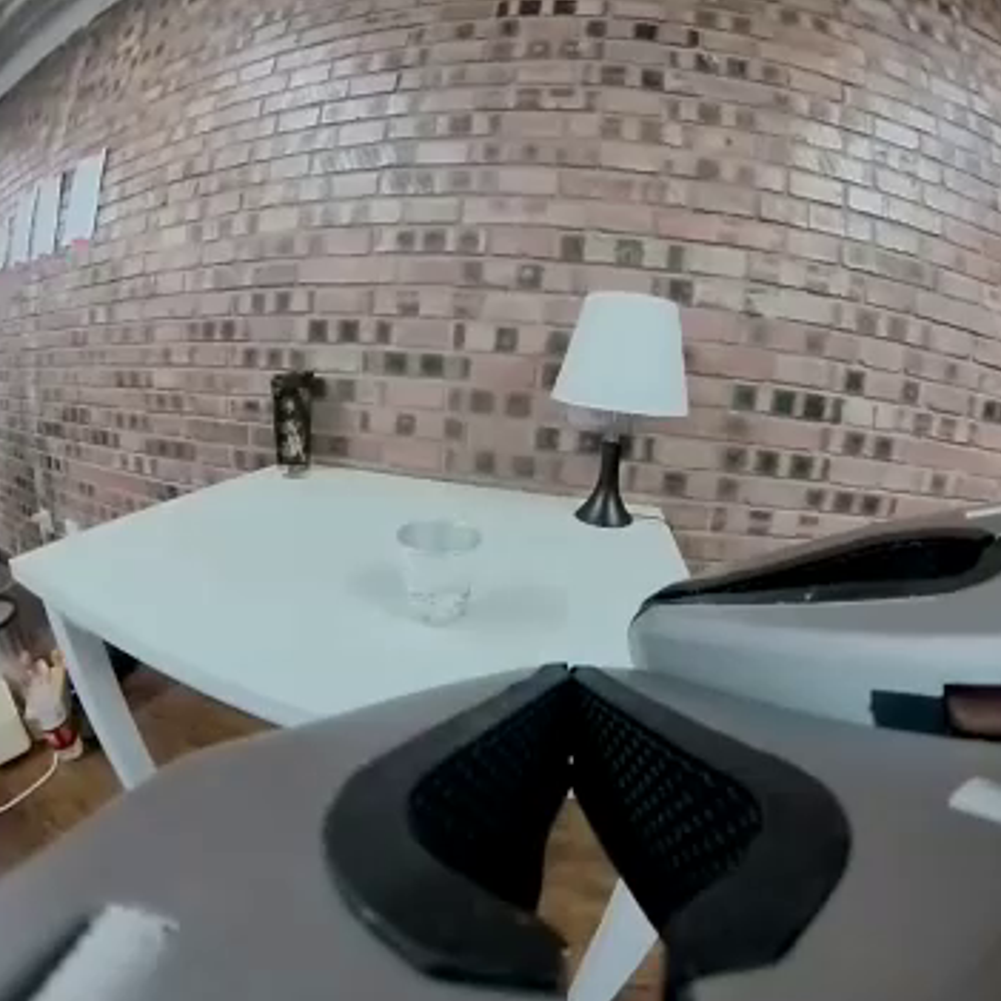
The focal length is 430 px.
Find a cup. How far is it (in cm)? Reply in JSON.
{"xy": [437, 546], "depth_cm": 38.8}
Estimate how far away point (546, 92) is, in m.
0.703
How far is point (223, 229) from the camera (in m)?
0.793
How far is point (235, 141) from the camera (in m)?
0.749
